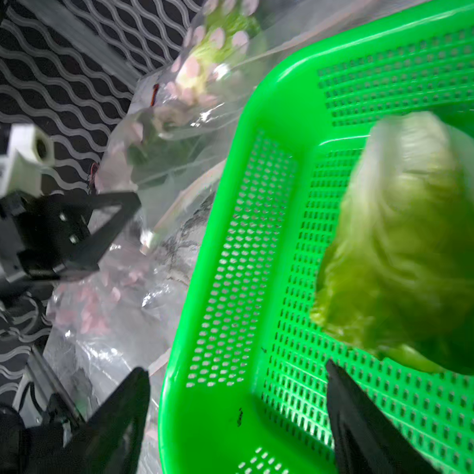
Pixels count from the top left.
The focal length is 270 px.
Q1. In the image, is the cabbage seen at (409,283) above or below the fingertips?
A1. above

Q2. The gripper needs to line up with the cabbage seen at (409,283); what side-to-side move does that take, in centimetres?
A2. right 9.2 centimetres

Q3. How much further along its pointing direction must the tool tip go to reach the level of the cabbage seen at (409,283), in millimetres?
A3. 56 millimetres

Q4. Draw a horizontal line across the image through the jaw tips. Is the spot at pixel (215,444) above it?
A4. no

